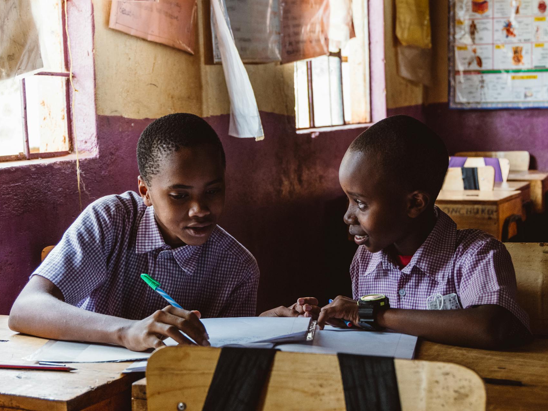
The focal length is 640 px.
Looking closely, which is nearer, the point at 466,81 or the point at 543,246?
the point at 543,246

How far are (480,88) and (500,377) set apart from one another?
194 inches

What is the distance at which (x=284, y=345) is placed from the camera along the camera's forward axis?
4.00ft

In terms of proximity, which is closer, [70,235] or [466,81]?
[70,235]

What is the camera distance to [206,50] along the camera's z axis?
2.84 m

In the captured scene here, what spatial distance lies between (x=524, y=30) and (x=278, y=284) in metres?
3.42

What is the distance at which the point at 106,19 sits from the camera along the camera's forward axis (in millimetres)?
2266

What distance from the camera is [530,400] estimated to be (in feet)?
3.35

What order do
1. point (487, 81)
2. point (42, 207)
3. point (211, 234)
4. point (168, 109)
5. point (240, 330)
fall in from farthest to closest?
point (487, 81) > point (168, 109) > point (42, 207) > point (211, 234) > point (240, 330)

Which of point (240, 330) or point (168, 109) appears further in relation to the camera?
point (168, 109)

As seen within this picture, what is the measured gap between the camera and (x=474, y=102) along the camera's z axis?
5.68 meters

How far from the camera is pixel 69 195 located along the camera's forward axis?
2109mm

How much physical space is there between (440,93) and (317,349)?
4.98m

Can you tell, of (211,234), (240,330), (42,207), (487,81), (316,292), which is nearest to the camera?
(240,330)

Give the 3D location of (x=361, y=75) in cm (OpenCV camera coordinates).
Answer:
(67, -99, 483)

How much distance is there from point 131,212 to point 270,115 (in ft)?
6.10

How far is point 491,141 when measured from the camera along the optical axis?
568cm

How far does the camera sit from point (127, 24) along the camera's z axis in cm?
236

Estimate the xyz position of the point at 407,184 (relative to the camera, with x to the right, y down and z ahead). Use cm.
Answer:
(32, -5, 154)

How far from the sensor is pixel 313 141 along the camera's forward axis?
12.7 ft

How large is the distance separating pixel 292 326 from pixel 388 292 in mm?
379

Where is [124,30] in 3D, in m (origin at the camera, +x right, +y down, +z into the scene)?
(-0.55, -0.65, 2.35)

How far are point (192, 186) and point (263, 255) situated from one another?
1976 millimetres
